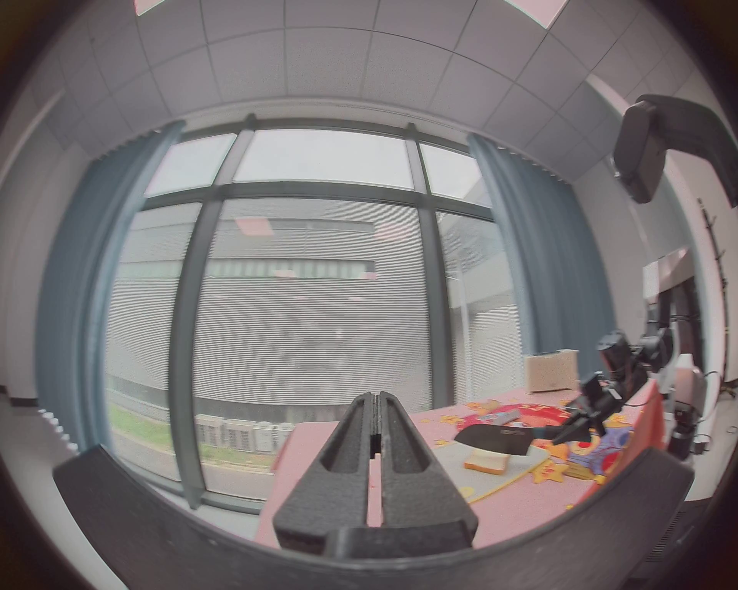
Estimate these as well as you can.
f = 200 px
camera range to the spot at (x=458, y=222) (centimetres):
145
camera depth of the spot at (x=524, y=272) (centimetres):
114
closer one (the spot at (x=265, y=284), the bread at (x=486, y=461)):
bread at (x=486, y=461)
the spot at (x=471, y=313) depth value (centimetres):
125
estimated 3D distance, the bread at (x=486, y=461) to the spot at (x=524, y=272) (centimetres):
127
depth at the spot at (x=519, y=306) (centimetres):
116
